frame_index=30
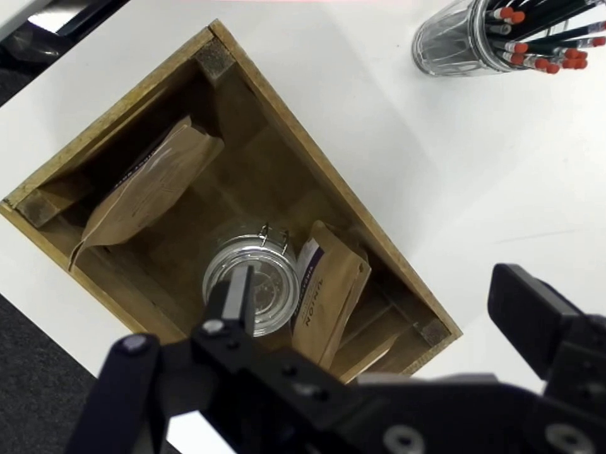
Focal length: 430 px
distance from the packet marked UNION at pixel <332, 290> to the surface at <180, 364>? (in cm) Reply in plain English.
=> About 26.9 cm.
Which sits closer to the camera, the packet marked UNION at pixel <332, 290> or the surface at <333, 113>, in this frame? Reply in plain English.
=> The packet marked UNION at pixel <332, 290> is in front.
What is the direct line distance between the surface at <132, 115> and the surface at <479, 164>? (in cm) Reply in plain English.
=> It's about 40.1 cm.
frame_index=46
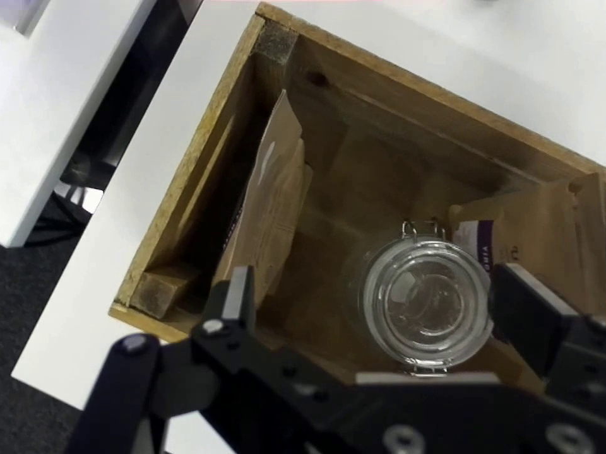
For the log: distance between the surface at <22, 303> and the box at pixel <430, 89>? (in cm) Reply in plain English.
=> It's about 121.0 cm.
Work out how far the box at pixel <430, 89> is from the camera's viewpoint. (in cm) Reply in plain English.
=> Roughly 28.1 cm from the viewpoint.
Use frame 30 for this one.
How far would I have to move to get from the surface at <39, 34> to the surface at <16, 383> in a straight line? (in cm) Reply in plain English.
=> About 117.8 cm, straight-line.
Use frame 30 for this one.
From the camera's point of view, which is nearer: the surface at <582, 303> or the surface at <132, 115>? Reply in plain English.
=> The surface at <132, 115>.
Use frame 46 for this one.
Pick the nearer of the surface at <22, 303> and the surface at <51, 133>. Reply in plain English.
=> The surface at <51, 133>, by the look of it.
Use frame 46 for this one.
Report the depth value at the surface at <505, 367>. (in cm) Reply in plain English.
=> It's roughly 42.4 cm from the lens.
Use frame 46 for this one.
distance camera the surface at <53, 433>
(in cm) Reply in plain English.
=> Close to 111.9 cm.
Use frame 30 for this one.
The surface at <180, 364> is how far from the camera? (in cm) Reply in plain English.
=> About 10.8 cm from the camera.
